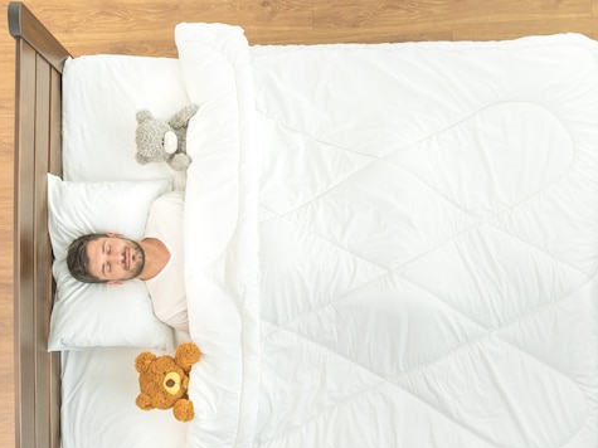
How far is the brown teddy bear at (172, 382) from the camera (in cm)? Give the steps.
Opposite edges: (183, 343), (182, 422)
Actual size ≈ 18.3 cm
Size in the image = √((183 − 182)² + (422 − 343)²) = 79 px
Focal length ≈ 560 px
Depth = focal length × actual size / size in the image = 560 × 18.3 / 79 = 129.7 cm
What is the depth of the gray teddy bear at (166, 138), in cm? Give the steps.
Opposite edges: (183, 106), (183, 172)
Actual size ≈ 16.8 cm
Size in the image = 172 − 106 = 66 px
Depth = focal length × actual size / size in the image = 560 × 16.8 / 66 = 142.5 cm
